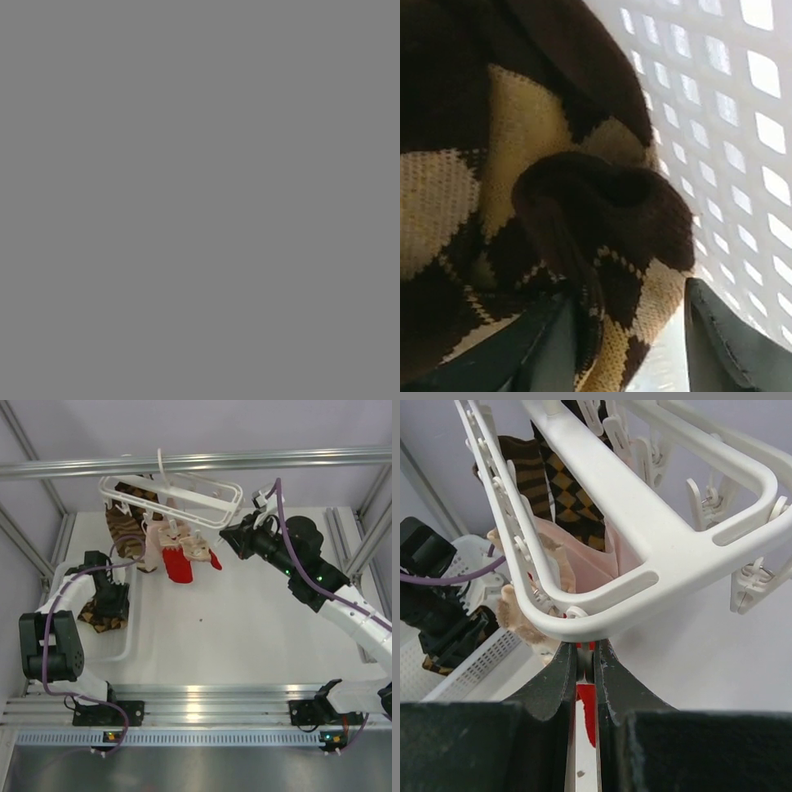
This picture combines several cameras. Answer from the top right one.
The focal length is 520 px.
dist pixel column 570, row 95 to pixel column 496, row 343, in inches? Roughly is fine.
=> That's roughly 3 in.
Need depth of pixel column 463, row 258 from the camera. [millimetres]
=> 150 mm or so.
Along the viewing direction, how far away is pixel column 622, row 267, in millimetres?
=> Looks like 140 mm.
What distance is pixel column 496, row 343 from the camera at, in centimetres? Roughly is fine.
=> Approximately 10 cm.
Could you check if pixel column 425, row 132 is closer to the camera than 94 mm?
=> no
